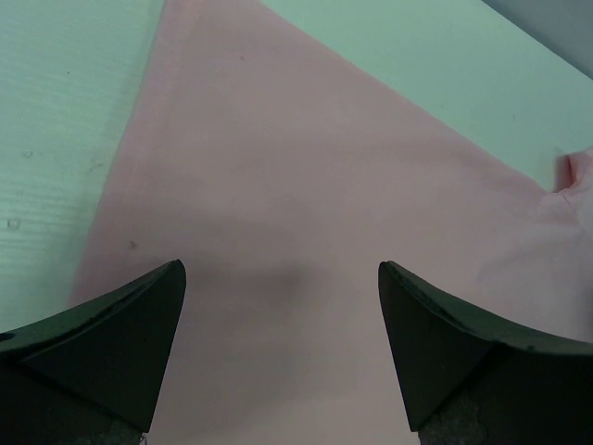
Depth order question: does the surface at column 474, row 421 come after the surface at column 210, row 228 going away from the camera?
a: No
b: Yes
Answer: a
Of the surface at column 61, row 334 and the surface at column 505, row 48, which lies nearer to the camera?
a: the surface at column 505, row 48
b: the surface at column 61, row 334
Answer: b
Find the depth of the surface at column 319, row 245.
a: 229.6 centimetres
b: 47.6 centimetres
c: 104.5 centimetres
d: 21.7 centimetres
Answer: d
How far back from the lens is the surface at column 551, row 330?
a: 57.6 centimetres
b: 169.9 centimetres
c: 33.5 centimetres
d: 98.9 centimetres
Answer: c
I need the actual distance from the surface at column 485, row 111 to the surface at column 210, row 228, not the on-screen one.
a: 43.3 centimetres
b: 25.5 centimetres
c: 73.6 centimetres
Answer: b
